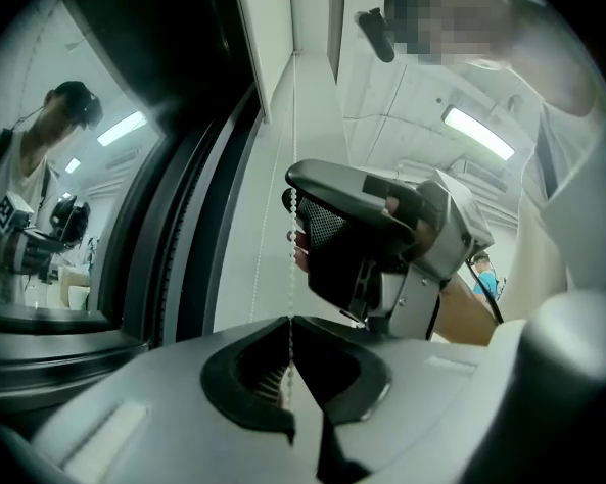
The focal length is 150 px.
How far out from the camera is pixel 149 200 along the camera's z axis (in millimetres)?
189

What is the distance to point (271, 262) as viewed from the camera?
9.80 inches

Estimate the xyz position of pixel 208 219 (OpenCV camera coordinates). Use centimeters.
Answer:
(-15.7, -3.9, 23.1)

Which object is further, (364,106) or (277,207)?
(364,106)

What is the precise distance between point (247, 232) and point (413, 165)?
7.401ft

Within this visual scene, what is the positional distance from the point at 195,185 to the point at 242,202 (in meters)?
0.093

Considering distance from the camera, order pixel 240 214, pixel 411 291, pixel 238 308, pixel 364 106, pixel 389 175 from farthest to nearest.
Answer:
pixel 389 175
pixel 364 106
pixel 240 214
pixel 238 308
pixel 411 291

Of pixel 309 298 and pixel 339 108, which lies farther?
pixel 339 108

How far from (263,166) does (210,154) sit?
4.45 inches

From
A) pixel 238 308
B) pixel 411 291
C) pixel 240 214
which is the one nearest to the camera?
pixel 411 291

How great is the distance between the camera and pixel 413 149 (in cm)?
149.6

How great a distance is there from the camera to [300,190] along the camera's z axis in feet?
0.365

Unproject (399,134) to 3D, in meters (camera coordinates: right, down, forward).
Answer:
(1.068, -1.174, 1.362)

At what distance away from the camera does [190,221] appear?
7.89 inches

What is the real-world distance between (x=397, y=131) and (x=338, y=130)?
1637 mm

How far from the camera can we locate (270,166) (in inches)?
11.97

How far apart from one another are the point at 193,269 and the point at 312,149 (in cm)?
33.7

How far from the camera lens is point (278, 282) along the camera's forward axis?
0.789 ft

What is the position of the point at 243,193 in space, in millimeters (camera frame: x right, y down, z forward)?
(-116, -97, 285)

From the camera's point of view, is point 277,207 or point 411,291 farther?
point 277,207

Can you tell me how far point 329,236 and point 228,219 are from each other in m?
0.193

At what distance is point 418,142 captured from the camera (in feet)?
4.556

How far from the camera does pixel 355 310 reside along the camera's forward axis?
124 mm
